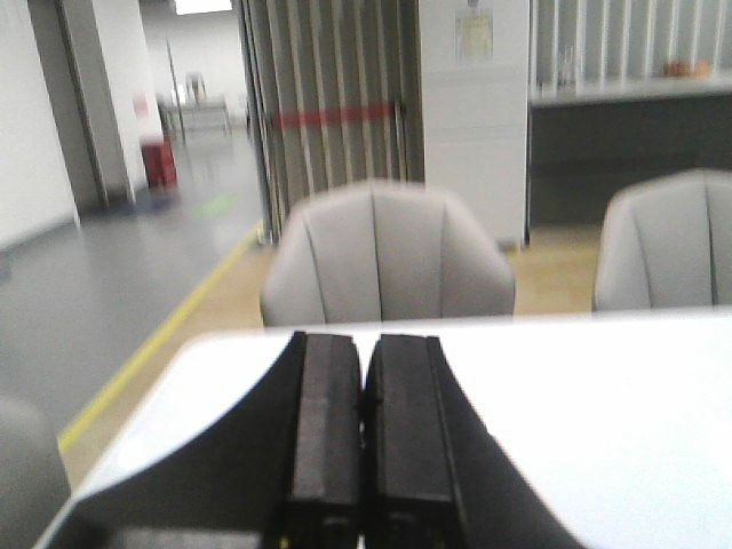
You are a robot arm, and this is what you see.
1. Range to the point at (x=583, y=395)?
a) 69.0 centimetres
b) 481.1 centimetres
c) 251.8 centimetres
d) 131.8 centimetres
a
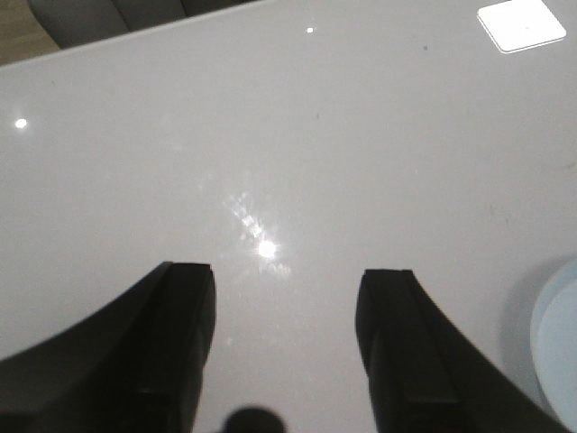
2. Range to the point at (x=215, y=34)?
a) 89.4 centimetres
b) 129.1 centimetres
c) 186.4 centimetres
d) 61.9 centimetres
d
